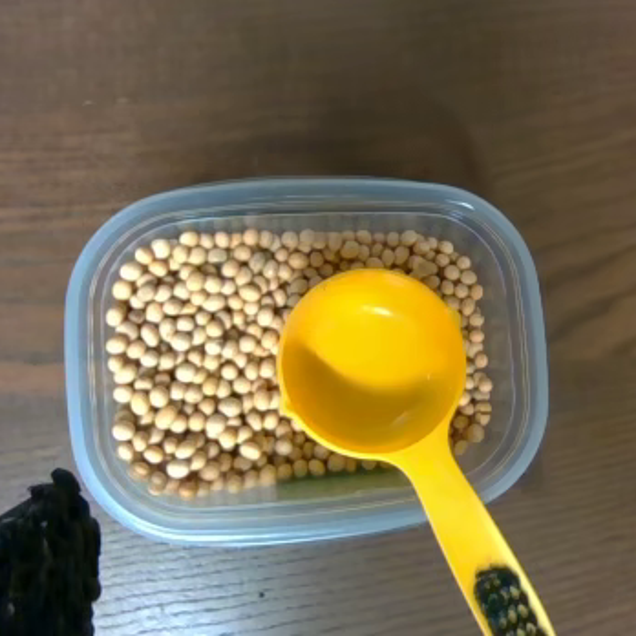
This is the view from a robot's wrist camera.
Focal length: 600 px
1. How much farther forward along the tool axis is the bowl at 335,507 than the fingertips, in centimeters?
roughly 8.3 centimeters
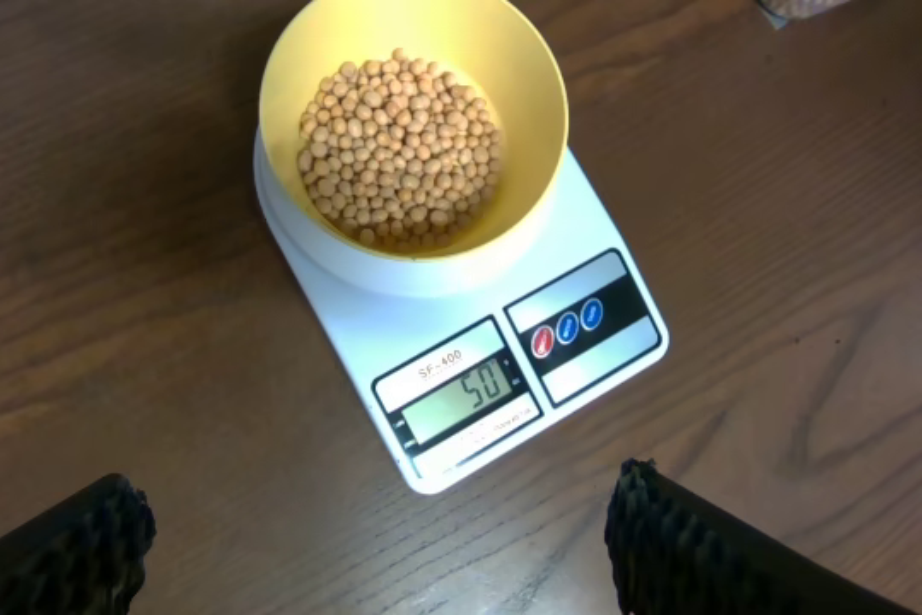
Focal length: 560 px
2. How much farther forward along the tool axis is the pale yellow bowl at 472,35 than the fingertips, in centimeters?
roughly 19.4 centimeters
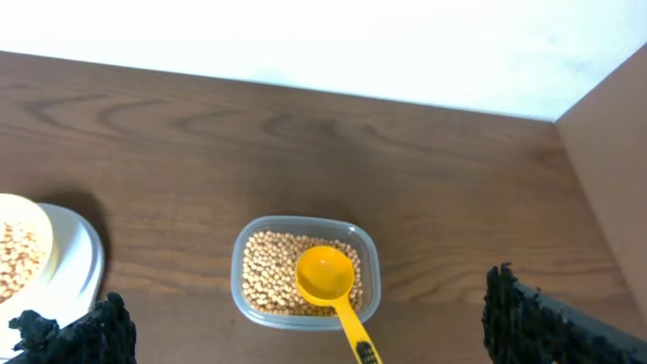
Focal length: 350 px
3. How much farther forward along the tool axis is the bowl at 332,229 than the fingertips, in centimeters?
roughly 28.8 centimeters
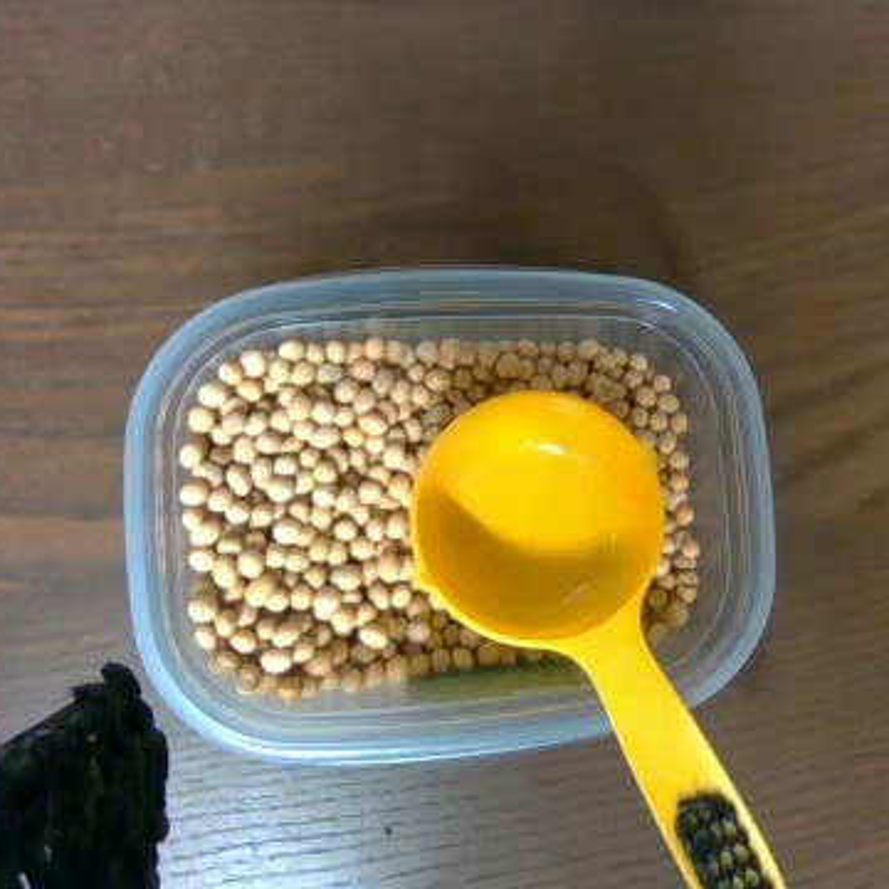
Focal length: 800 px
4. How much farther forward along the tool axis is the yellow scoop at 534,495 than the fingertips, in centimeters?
roughly 11.5 centimeters
